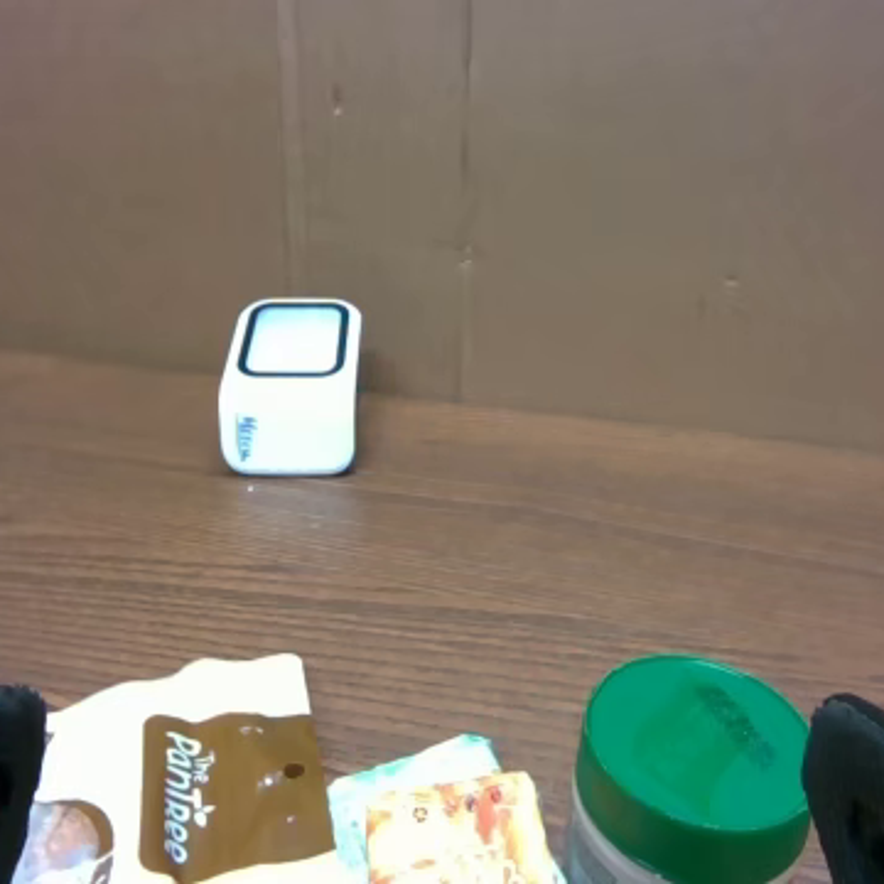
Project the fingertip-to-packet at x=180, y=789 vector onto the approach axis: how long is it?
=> 5.1 in
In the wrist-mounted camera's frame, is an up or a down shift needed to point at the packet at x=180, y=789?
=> Down
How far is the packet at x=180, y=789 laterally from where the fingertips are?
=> Left: 3.4 in
